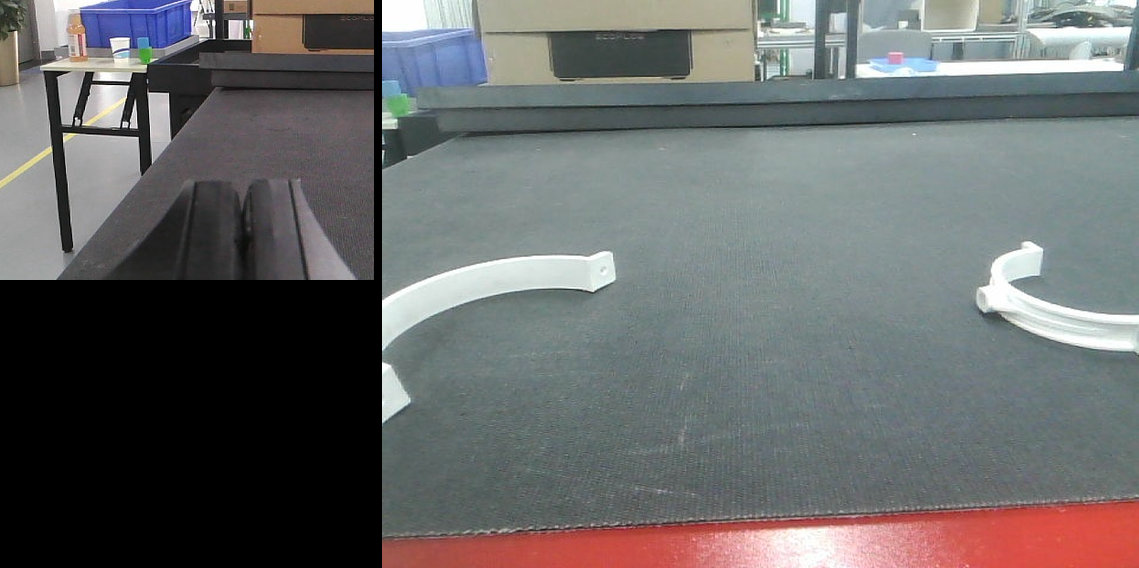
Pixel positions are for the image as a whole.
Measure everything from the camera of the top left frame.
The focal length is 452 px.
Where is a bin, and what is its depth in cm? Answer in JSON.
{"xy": [135, 21], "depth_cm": 179.1}
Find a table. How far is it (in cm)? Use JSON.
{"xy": [89, 65], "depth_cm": 175.4}
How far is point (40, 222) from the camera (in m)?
2.193
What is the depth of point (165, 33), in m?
1.843
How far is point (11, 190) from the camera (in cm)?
255.9
